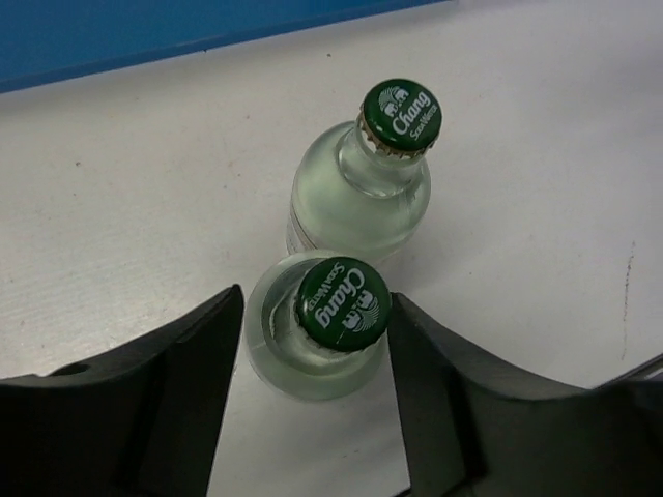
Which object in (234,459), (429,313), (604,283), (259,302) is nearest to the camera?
(259,302)

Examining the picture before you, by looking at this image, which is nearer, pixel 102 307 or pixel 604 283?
pixel 102 307

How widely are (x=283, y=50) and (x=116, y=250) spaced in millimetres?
202

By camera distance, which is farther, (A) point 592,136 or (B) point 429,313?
(A) point 592,136

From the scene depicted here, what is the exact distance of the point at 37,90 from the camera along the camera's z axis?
288 millimetres

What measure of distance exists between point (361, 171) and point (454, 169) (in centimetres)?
19.6

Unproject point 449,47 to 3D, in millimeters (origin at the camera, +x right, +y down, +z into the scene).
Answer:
(105, -180, 355)

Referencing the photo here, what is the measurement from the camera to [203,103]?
1.001ft

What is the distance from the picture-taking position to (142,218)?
27.5 centimetres

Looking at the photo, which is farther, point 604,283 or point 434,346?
point 604,283

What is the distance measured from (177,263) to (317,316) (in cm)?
19.0

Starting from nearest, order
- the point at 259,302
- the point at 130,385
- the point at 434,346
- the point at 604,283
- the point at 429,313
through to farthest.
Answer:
the point at 130,385
the point at 434,346
the point at 259,302
the point at 429,313
the point at 604,283

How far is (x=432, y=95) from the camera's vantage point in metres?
0.14

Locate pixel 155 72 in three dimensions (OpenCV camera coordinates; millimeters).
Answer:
(-132, -136, 306)

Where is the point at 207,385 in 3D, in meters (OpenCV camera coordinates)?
(-0.033, 0.037, 0.110)

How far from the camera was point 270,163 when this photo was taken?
30.0 centimetres

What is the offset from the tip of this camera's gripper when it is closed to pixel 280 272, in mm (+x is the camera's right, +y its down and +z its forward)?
(-14, -9, 10)

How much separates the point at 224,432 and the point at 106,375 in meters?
0.20

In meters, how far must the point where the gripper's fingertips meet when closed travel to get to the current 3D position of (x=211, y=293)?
0.14

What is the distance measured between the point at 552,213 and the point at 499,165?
58 mm

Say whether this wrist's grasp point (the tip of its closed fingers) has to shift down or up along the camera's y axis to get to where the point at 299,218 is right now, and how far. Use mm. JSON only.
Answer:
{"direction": "up", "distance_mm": 33}

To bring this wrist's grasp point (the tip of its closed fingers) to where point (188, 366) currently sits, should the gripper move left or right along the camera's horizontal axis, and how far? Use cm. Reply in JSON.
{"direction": "left", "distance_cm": 2.8}

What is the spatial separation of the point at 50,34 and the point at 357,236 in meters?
0.29

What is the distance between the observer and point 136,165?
0.28m

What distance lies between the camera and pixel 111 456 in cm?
6.5

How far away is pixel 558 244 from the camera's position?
319 millimetres

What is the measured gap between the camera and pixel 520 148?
1.108 feet
